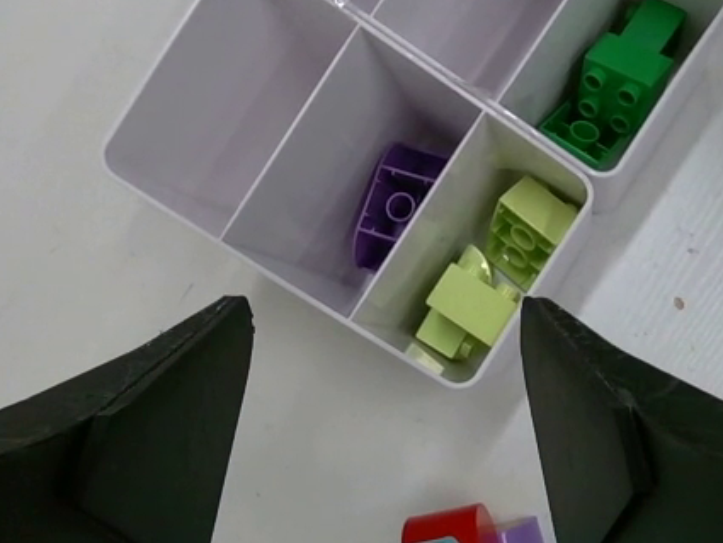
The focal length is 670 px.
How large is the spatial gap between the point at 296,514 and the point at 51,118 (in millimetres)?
285

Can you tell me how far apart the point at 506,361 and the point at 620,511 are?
0.732 feet

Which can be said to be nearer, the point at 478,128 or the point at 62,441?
the point at 62,441

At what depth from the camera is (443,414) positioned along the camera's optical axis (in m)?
0.319

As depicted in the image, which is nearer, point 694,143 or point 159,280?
point 694,143

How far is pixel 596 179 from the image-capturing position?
9.50 inches

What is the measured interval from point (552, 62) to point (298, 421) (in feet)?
0.689

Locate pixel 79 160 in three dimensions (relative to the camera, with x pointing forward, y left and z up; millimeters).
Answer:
(413, 172, 68)

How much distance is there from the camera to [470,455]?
31.2 centimetres

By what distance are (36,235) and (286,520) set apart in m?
0.230

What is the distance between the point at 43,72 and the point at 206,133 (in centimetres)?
22.7

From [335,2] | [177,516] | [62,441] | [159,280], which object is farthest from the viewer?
[159,280]

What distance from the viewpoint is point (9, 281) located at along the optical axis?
0.417m

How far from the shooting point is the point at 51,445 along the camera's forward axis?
0.075 m

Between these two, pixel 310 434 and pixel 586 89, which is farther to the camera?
pixel 310 434

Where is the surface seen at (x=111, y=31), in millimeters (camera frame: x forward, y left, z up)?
(420, 157, 151)

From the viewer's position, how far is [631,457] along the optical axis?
7.5cm

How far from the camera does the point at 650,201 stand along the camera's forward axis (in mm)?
300

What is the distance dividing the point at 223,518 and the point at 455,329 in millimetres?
163

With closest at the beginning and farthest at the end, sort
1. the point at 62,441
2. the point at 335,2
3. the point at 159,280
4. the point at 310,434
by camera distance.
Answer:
1. the point at 62,441
2. the point at 335,2
3. the point at 310,434
4. the point at 159,280

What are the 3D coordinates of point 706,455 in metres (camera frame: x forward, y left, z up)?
(0.059, -0.032, -0.017)

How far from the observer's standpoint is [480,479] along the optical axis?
30.9cm

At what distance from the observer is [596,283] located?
0.303 m
